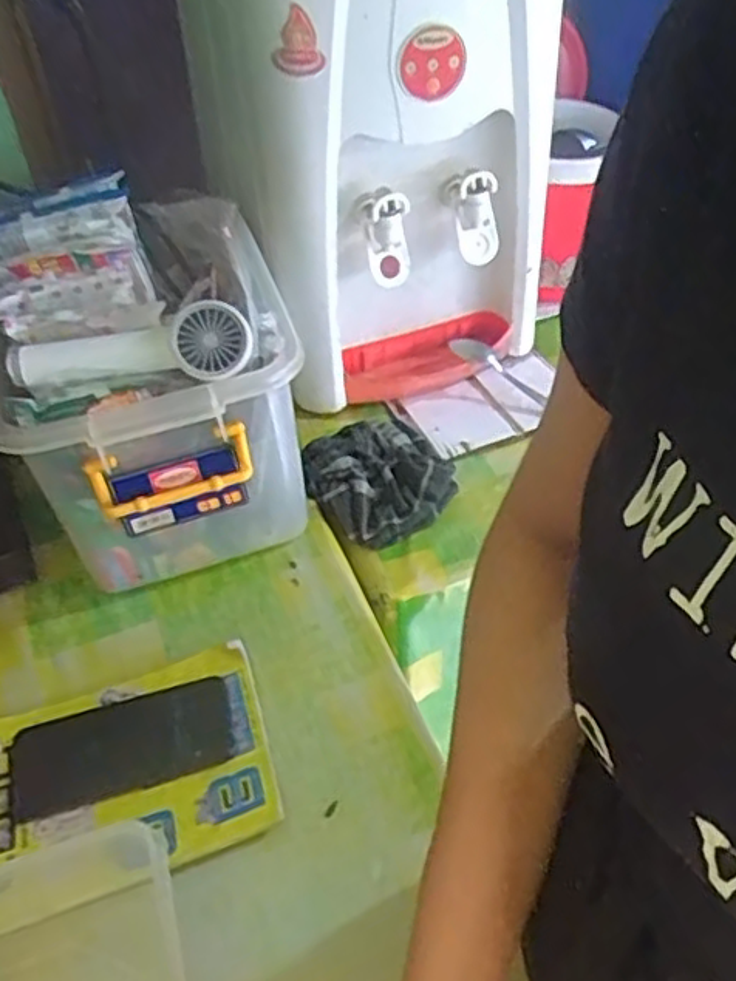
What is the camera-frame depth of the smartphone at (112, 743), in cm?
64.7
